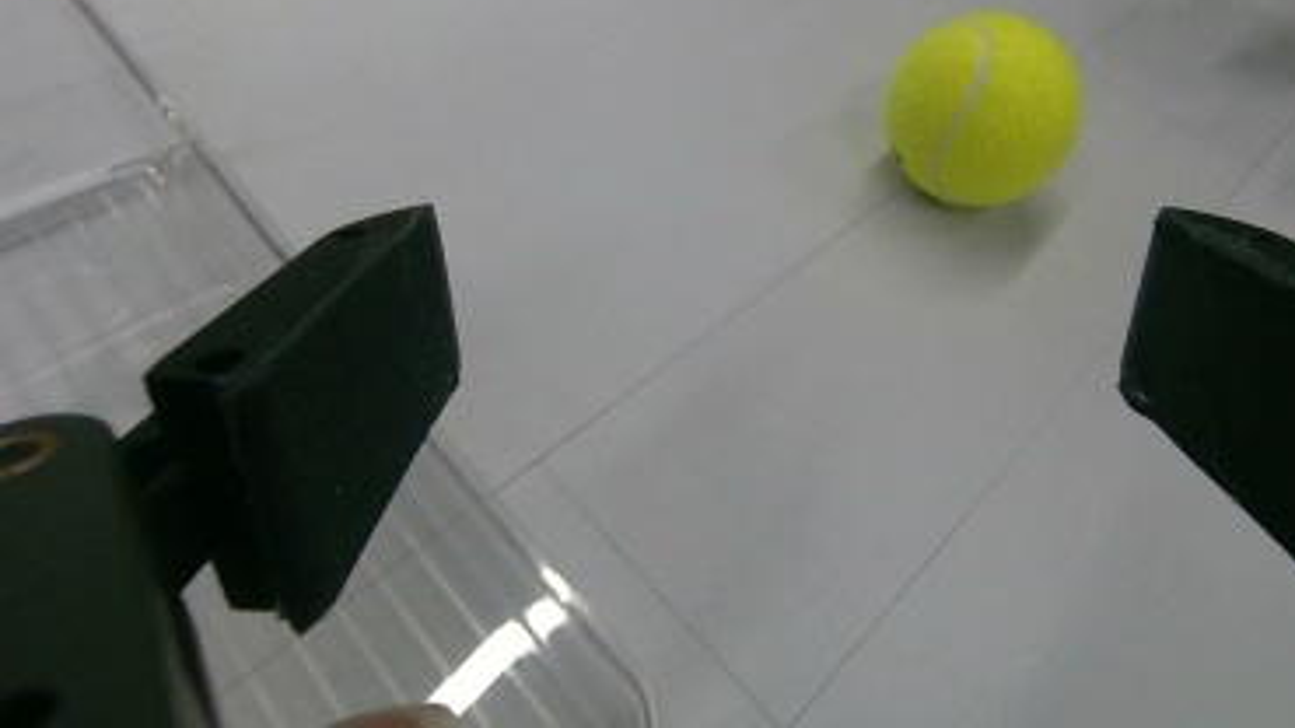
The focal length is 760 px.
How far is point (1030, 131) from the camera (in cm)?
24.1
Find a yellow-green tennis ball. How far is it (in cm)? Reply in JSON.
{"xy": [985, 85], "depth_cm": 24.0}
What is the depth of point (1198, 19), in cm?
40.2
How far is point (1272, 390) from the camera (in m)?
0.07
